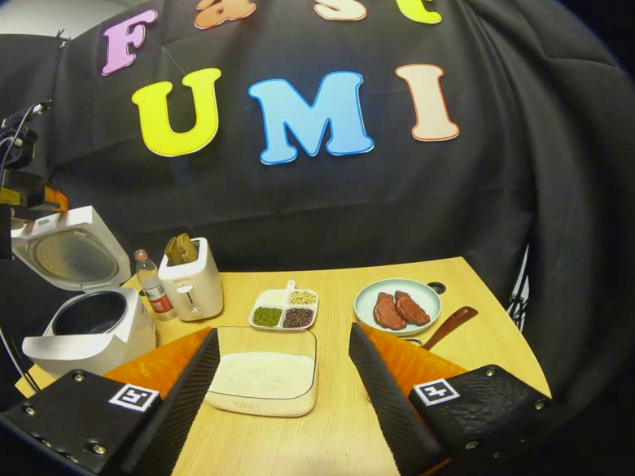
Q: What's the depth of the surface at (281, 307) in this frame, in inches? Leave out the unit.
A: 24.0
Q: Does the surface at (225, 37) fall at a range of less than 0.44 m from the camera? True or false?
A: False.
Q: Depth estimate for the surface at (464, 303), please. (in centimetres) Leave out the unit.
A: 54.3
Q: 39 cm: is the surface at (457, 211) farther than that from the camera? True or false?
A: True.
